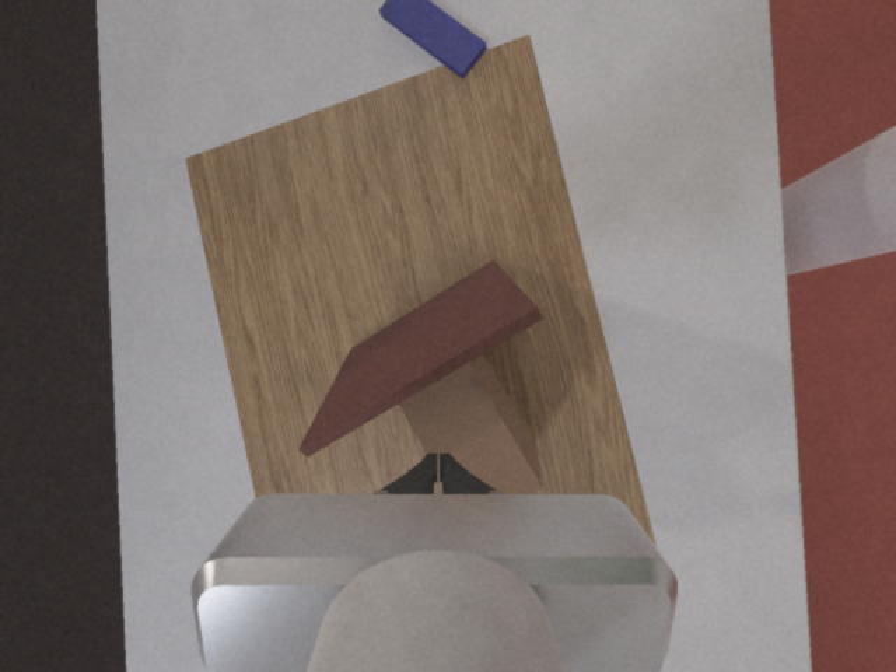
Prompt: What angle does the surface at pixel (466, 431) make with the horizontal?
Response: 0 deg

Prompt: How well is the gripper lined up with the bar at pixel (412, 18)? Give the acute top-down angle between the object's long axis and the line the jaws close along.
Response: 41 deg

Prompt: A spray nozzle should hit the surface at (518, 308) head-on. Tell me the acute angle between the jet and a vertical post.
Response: 66 deg

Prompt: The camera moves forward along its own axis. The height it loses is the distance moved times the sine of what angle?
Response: 80 deg

